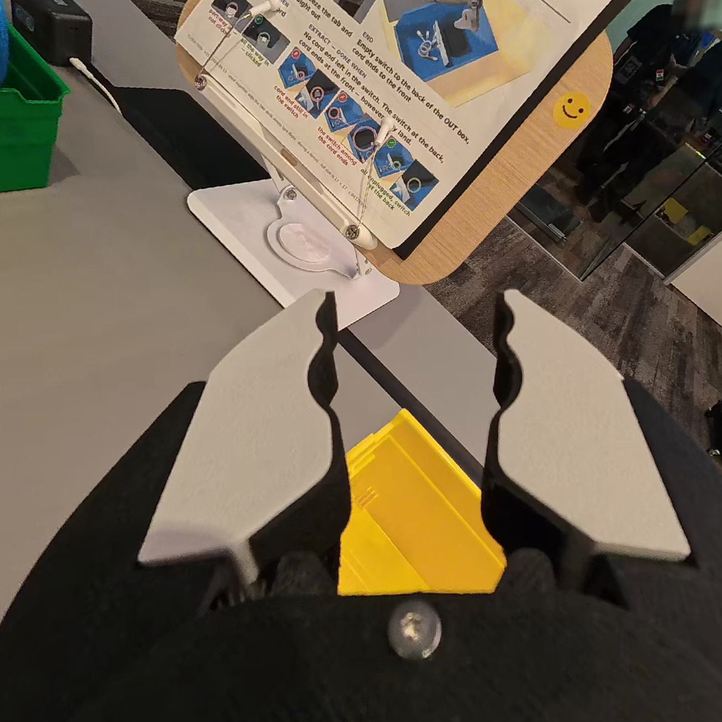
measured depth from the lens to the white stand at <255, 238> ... 503 millimetres.
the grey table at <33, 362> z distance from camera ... 348 millimetres.
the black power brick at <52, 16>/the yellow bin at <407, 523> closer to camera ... The yellow bin.
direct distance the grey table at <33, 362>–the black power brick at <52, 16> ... 411 millimetres.
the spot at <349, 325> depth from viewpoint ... 489 millimetres.
